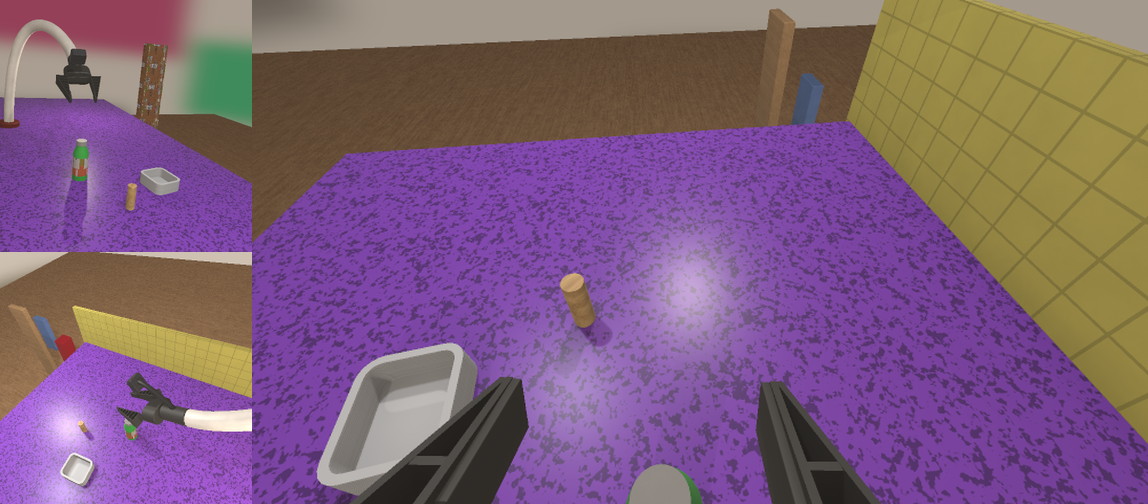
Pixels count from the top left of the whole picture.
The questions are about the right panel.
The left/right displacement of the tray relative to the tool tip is 24.1 centimeters to the left.
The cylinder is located 26.3 centimeters from the end effector's fingertips.
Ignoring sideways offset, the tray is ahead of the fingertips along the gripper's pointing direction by 17.0 centimeters.
